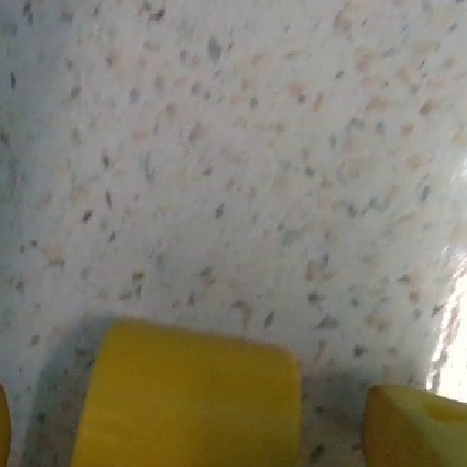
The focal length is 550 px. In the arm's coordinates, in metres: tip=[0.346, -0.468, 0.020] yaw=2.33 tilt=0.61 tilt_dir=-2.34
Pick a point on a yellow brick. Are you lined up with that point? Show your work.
Yellow brick: pixel (182, 400)
Going straight down, the gripper lands at: (182, 410)
Offset right in the picture ≈ 0.001 m
Offset up in the picture ≈ 0.004 m
Picture right, in the arm's axes = (cos(yaw), sin(yaw)) = (cos(2.33), sin(2.33)) = (-0.688, 0.725)
Picture up, in the arm's axes = (-sin(yaw), cos(yaw)) = (-0.725, -0.688)
Move = offset right * picture right + offset up * picture up = 0.001 * (-0.688, 0.725) + 0.004 * (-0.725, -0.688) = (-0.004, -0.002) m
Target = tip + move = (0.346, -0.468) + (-0.004, -0.002) = (0.342, -0.470) m
Length of the move = sqrt((-0.004)^2 + (-0.002)^2) = 0.004 m
Lined up (within 0.02 m)? 0.004 < 0.02, so yes
